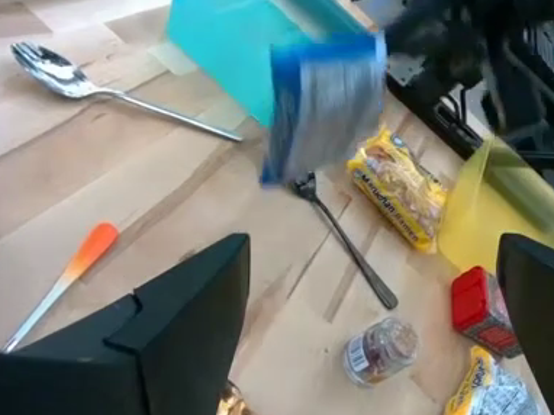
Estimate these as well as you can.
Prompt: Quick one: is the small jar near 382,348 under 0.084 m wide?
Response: yes

